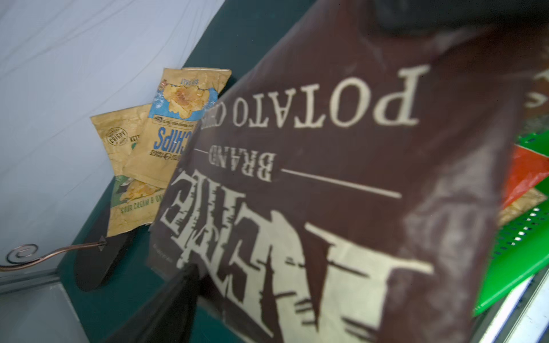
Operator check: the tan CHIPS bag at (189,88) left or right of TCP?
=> Pretty sure it's left.
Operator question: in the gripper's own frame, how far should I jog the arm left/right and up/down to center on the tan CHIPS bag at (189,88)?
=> It's 7.3 in to the left and 1.5 in up in the gripper's frame.
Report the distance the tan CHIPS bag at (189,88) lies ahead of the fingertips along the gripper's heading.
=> Something like 15.8 in.
